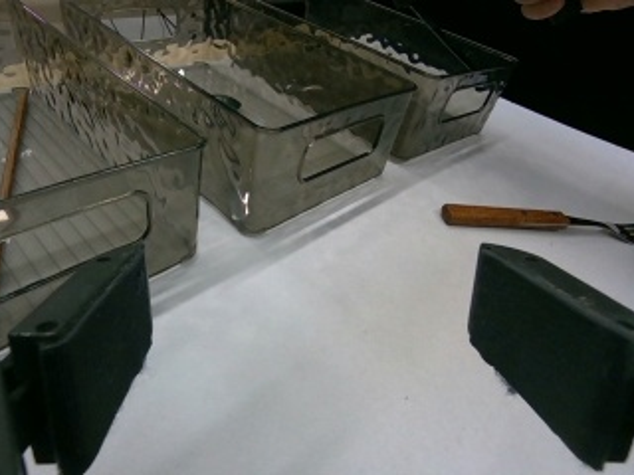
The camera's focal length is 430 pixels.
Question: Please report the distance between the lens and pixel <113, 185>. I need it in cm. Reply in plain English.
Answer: I'd say 17.4 cm.

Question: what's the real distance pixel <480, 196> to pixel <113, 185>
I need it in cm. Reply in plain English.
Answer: Looks like 29.8 cm.

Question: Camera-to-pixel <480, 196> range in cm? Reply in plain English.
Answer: 37.3 cm, roughly.

